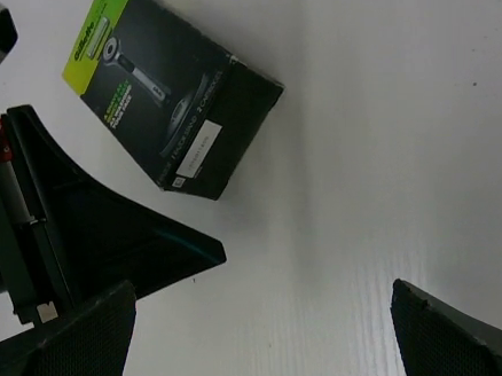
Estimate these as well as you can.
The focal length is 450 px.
**Sideways move to line up with the box @ (182,104), please. I need it in centimeters. Leave out the unit. Positive means right.**
-5.0

**Along the direction of approach, how far does the box @ (182,104) lie ahead of the tips, in centimeters? Leave out the unit.**
16.4

